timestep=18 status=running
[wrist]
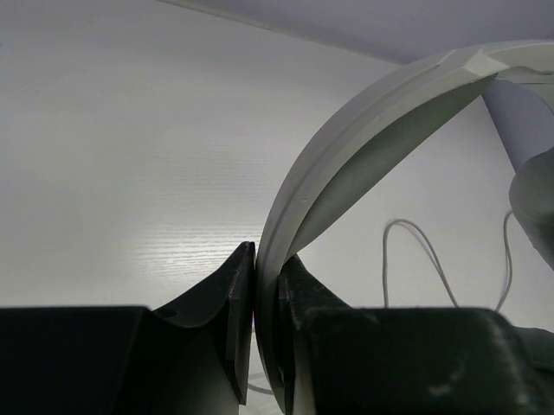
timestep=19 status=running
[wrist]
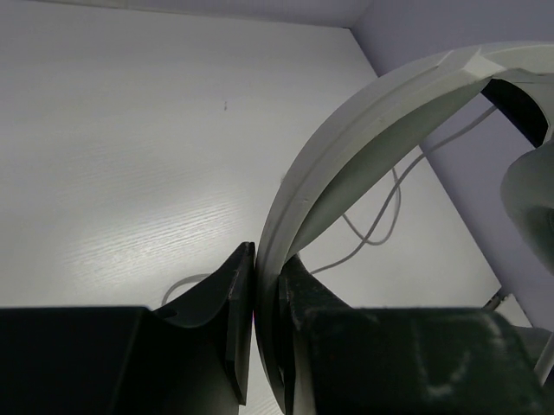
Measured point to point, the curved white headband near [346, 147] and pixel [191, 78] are 491 millimetres apart.
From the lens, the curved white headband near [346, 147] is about 96 millimetres away.
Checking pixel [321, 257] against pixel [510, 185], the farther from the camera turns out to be pixel [321, 257].
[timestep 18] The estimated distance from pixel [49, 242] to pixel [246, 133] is 247 millimetres.
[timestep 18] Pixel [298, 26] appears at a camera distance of 555 millimetres.
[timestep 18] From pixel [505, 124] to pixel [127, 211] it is 792 millimetres.
